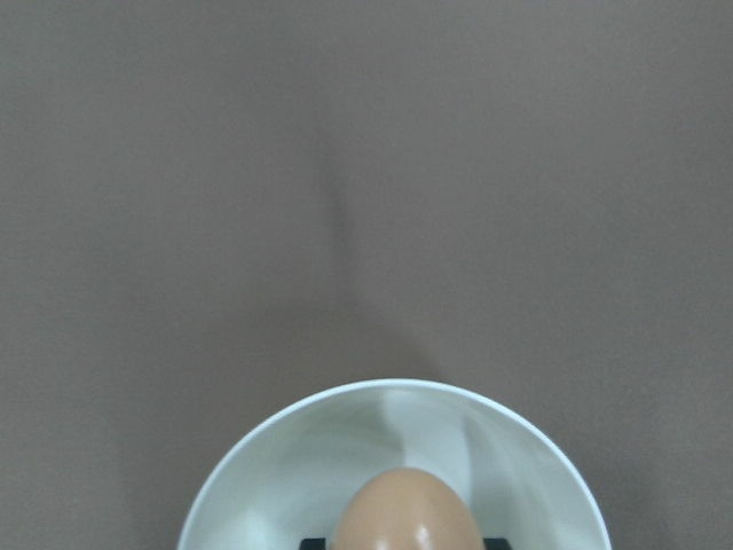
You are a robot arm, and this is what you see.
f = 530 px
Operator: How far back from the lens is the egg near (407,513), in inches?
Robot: Approximately 5.5 in.
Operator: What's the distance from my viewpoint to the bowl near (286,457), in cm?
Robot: Looks like 18.1 cm.
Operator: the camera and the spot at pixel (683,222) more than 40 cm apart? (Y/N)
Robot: N.
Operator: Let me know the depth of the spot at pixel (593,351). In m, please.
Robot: Depth: 0.192 m.
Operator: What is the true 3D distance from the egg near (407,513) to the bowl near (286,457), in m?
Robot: Around 0.055 m.
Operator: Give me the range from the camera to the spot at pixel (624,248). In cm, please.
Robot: Roughly 19.2 cm from the viewpoint.
